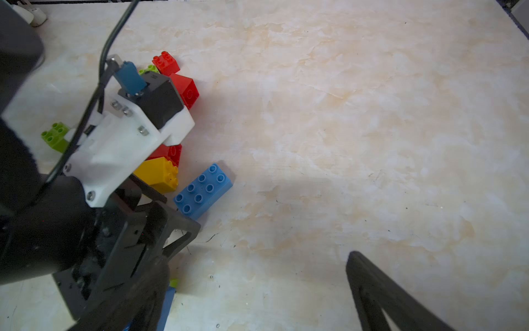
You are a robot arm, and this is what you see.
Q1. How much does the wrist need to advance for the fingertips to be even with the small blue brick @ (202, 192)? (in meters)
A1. 0.12

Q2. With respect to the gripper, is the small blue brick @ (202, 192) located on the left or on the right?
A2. left

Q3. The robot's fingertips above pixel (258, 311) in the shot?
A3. yes

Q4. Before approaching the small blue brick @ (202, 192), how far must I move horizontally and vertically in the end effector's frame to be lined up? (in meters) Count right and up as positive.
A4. (-0.07, -0.04)

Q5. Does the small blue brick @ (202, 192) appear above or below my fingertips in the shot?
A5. above

